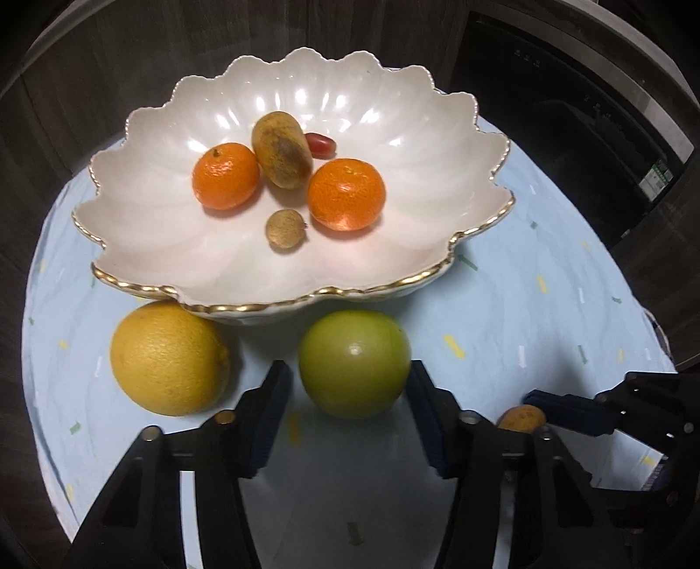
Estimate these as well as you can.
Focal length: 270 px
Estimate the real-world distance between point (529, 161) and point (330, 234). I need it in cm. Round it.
~25 cm.
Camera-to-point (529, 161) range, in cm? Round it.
~22 cm.
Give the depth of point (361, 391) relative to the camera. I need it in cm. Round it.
~9 cm.
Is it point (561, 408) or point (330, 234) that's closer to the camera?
Point (561, 408).
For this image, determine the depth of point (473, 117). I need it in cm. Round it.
~15 cm.
